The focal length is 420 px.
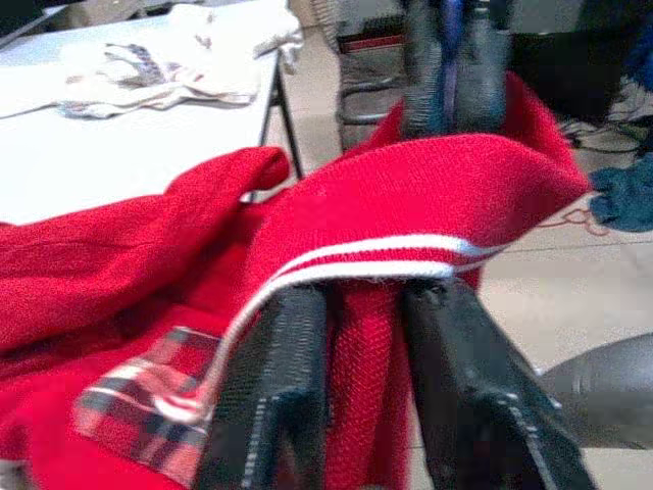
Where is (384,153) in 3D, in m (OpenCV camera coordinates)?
(0.011, -0.020, 0.089)

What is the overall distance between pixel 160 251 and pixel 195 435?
0.112 meters

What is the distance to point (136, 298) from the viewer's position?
25.9 cm

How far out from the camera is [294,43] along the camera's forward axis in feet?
2.653

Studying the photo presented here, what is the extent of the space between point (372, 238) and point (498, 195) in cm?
2.8

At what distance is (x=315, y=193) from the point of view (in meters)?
0.090

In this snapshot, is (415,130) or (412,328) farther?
(415,130)

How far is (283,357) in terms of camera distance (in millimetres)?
62

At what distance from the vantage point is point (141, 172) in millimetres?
479

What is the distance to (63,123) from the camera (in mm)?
588

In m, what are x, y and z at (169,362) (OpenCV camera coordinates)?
(-0.099, 0.071, 0.252)

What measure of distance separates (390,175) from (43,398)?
0.798 ft

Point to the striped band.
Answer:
(358, 267)

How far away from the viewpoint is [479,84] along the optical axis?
11.7 cm

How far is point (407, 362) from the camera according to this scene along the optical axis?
8.2 centimetres

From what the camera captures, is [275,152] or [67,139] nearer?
[275,152]

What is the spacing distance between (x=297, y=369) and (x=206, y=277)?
9.80 inches

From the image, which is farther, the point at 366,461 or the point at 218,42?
the point at 218,42
